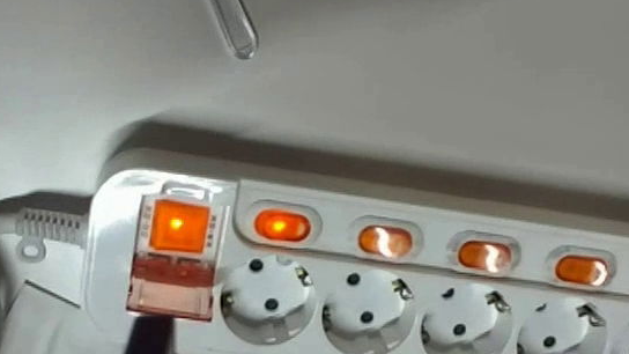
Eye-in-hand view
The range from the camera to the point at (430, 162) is 0.376 metres.
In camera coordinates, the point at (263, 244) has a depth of 0.334 metres.
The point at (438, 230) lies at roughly 0.344 metres from the camera.
